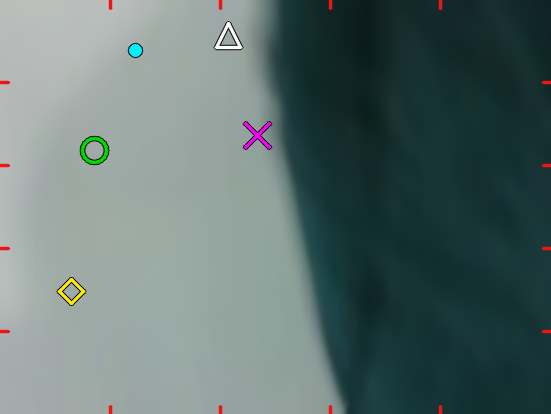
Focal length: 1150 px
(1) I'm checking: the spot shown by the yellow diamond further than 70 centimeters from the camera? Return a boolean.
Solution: False
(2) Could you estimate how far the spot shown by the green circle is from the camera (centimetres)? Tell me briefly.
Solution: I'd say 29.7 centimeters.
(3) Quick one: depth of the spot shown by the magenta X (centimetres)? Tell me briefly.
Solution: Somewhere near 29.1 centimeters.
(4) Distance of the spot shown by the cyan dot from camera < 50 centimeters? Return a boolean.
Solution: True
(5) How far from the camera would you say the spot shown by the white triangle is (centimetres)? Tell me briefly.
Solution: It's 30.4 centimeters away.
